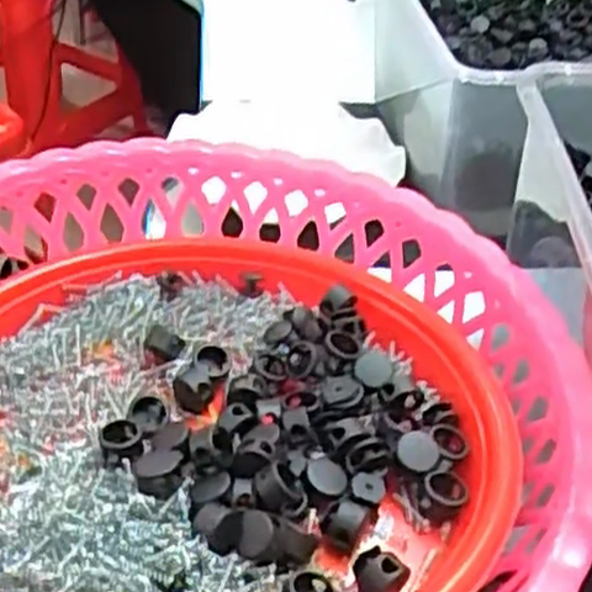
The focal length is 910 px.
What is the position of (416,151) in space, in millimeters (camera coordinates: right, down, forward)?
(94, -114, 745)

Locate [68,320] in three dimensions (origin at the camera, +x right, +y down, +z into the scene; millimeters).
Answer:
(-105, 11, 413)

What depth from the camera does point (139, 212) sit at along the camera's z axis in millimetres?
470

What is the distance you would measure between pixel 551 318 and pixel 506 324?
0.069 ft

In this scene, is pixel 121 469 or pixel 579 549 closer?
pixel 579 549

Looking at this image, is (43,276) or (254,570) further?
(43,276)

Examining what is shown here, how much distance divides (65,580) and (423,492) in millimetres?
136

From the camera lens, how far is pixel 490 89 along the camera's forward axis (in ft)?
1.913

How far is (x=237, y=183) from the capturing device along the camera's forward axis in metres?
0.461

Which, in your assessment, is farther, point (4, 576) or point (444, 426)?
point (444, 426)

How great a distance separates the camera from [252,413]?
36.3cm

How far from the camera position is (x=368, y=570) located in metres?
0.309

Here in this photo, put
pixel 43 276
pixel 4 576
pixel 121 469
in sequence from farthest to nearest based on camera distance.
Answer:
pixel 43 276
pixel 121 469
pixel 4 576

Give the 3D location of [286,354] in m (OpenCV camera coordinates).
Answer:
(-0.004, 0.026, 0.398)

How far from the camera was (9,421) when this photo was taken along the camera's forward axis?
1.187 feet

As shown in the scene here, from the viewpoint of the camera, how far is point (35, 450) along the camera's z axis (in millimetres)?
348

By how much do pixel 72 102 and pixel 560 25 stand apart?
1589 mm

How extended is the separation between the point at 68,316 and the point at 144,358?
4.7 cm

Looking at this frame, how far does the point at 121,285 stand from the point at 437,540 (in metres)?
0.188

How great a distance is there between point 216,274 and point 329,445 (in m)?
0.121

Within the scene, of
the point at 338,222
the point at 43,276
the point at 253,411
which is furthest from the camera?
the point at 338,222

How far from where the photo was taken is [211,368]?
38.6 centimetres

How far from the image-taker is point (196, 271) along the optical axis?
1.444 feet
